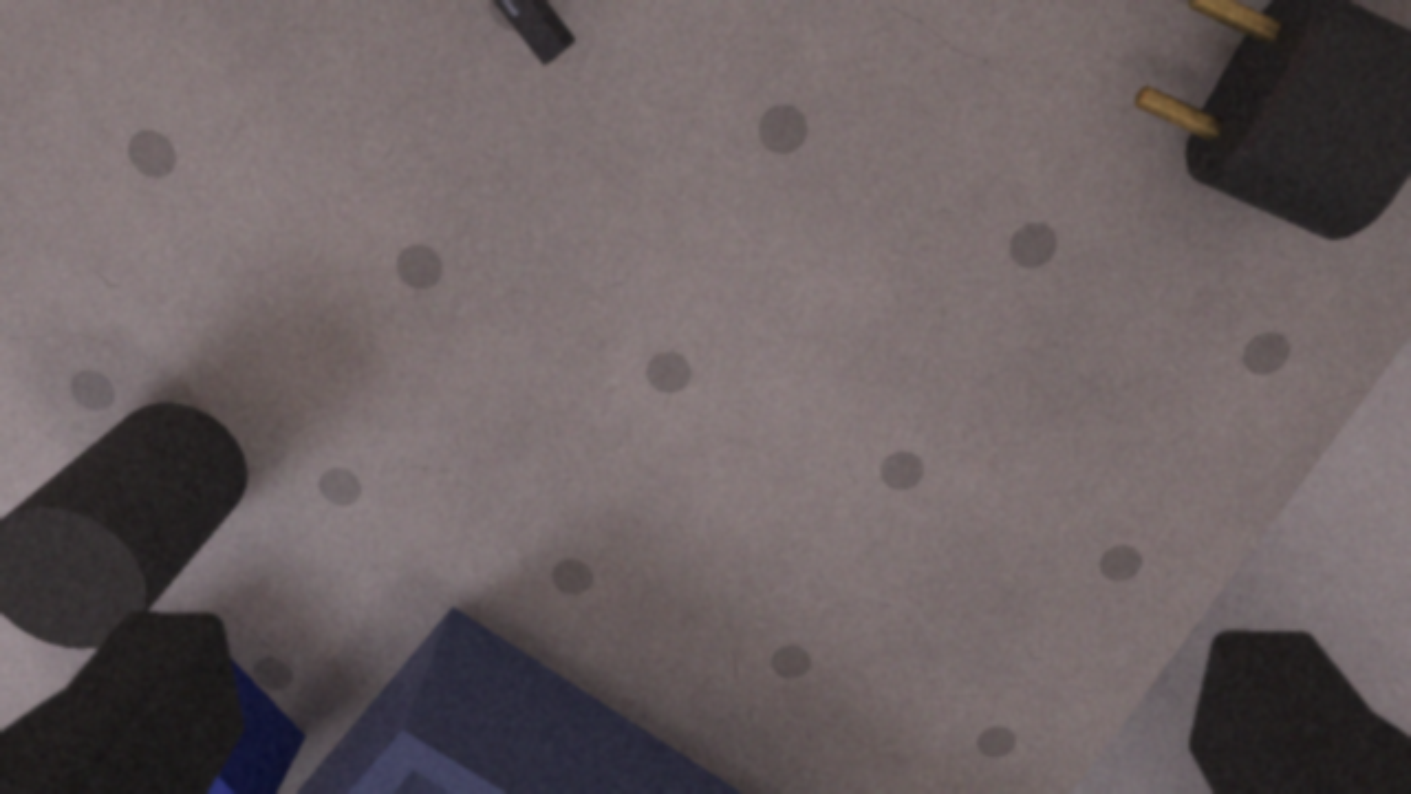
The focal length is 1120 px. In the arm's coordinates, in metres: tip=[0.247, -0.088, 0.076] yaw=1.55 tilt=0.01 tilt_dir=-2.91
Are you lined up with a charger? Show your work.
Charger: at (1304, 113)
Spot straight below the gripper: (723, 271)
Offset right in the picture ≈ 0.102 m
Offset up in the picture ≈ 0.038 m
Picture right, in the arm's axes = (cos(yaw), sin(yaw)) = (cos(1.55), sin(1.55)) = (0.021, 1.000)
Picture up, in the arm's axes = (-sin(yaw), cos(yaw)) = (-1.000, 0.021)
Move = offset right * picture right + offset up * picture up = 0.102 * (0.021, 1.000) + 0.038 * (-1.000, 0.021) = (-0.036, 0.103) m
Goal = tip + move = (0.247, -0.088) + (-0.036, 0.103) = (0.211, 0.015) m
Distance to move = sqrt((-0.036)^2 + 0.103^2) = 0.109 m
Lined up (within 0.02 m)? 0.109 >= 0.02, so no
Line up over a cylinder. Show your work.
Cylinder: at (117, 523)
Spot straight below the gripper: (723, 271)
Offset right in the picture ≈ -0.113 m
Offset up in the picture ≈ -0.038 m
Picture right, in the arm's axes = (cos(yaw), sin(yaw)) = (cos(1.55), sin(1.55)) = (0.021, 1.000)
Picture up, in the arm's axes = (-sin(yaw), cos(yaw)) = (-1.000, 0.021)
Move = offset right * picture right + offset up * picture up = -0.113 * (0.021, 1.000) + (-0.038) * (-1.000, 0.021) = (0.036, -0.114) m
Goal = tip + move = (0.247, -0.088) + (0.036, -0.114) = (0.283, -0.202) m
Distance to move = sqrt(0.036^2 + (-0.114)^2) = 0.120 m
Lined up already (within 0.02 m)? 0.120 >= 0.02, so no
